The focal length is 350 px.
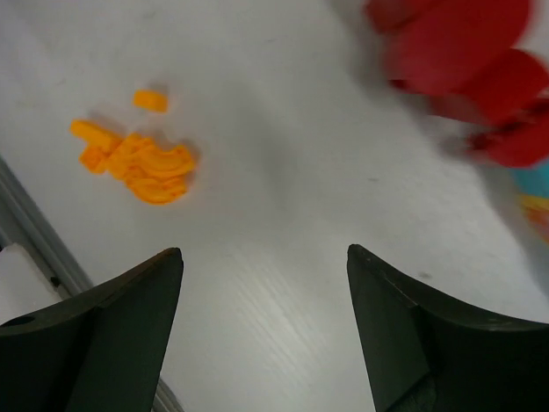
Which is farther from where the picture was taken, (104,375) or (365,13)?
(365,13)

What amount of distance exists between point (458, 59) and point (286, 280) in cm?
16.3

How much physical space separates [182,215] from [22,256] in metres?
0.140

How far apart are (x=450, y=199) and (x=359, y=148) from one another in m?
0.065

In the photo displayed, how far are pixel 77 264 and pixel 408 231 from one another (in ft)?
0.802

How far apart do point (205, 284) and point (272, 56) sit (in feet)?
0.531

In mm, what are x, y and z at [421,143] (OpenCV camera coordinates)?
(91, -39, 213)

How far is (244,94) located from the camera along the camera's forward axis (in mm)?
228

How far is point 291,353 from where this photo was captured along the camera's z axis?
246 millimetres

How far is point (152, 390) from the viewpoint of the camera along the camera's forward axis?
11.2 cm

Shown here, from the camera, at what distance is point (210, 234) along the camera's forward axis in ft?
0.803

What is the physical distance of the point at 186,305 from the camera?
25.5cm

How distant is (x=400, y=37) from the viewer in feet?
0.512

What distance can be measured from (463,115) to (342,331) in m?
0.155

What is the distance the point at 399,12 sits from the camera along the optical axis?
6.35 inches

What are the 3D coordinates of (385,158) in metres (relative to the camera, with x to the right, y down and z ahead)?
(0.070, -0.030, 0.218)

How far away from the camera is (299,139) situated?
0.226 metres

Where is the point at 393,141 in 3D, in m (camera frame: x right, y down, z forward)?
(0.074, -0.040, 0.216)

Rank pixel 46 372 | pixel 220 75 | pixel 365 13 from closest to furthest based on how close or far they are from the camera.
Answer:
pixel 46 372 < pixel 365 13 < pixel 220 75

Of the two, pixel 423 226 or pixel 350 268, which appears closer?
pixel 350 268

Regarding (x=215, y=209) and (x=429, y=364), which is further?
(x=215, y=209)

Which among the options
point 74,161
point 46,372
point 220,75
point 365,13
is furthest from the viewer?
point 74,161

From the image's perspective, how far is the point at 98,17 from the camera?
23.9cm
